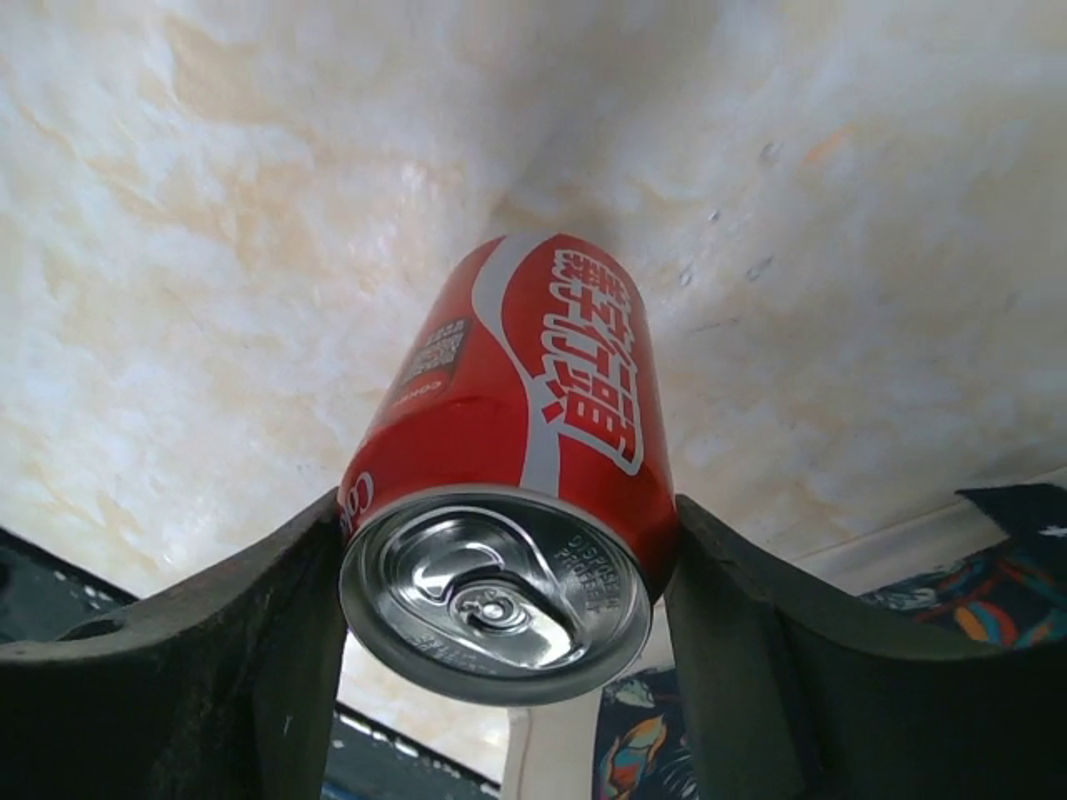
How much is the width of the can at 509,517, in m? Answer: 0.060 metres
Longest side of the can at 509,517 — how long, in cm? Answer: 11.3 centimetres
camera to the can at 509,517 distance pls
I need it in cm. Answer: 10.6 centimetres
